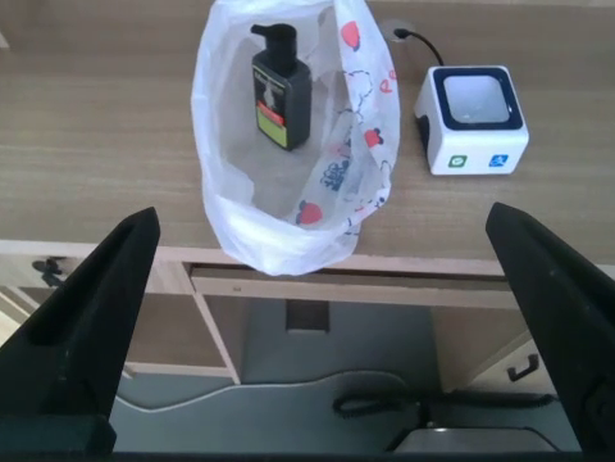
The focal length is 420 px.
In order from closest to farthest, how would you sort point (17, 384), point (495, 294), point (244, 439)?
point (17, 384), point (495, 294), point (244, 439)

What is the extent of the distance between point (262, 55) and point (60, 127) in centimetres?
27.3

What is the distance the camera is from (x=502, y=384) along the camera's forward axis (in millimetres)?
925

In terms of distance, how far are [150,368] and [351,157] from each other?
781 mm

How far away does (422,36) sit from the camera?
60.4 cm

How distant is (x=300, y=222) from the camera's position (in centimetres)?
43.5

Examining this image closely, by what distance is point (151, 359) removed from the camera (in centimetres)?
94.2

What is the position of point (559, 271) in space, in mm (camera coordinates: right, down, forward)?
(57, 9, 100)

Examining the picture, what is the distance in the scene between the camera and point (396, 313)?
1175mm

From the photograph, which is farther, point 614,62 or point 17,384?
point 614,62

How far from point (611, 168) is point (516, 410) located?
744 millimetres

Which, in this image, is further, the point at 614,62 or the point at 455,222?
the point at 614,62

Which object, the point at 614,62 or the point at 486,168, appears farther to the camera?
the point at 614,62

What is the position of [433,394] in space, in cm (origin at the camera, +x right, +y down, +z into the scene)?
(30.5, 40.0, 105.4)

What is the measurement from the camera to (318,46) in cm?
53.2

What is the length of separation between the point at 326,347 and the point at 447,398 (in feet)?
1.03

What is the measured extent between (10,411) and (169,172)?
44.0 cm

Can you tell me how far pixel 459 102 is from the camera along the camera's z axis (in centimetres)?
47.4

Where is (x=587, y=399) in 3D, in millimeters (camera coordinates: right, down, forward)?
(56, 34, 88)

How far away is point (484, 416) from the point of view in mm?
1033

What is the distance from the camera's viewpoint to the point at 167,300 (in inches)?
40.20

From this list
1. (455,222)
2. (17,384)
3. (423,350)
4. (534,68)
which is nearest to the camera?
(17,384)

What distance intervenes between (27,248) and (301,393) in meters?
0.77
